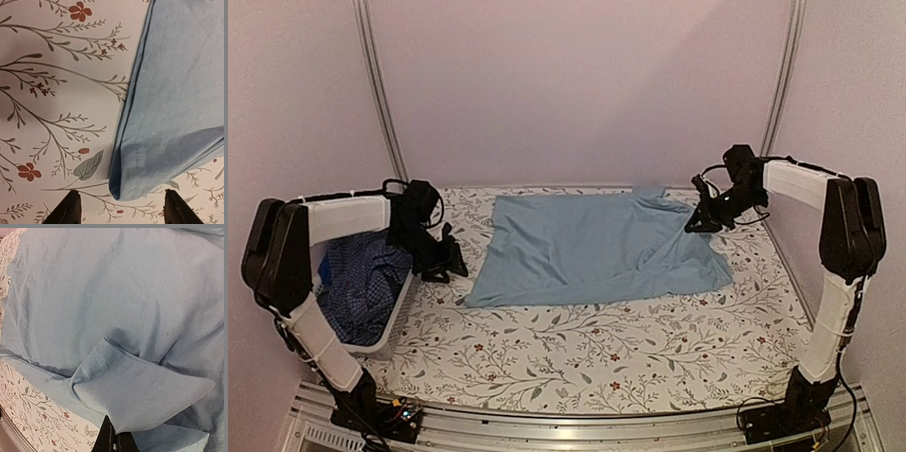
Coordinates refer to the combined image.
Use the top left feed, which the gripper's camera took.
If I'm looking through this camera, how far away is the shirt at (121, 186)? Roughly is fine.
6 inches
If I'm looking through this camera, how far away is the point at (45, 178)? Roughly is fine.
6 inches
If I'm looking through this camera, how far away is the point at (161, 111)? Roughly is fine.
6 inches
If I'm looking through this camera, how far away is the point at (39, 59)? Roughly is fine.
5 inches
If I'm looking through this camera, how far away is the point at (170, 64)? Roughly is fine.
6 inches
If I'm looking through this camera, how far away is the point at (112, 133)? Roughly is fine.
6 inches
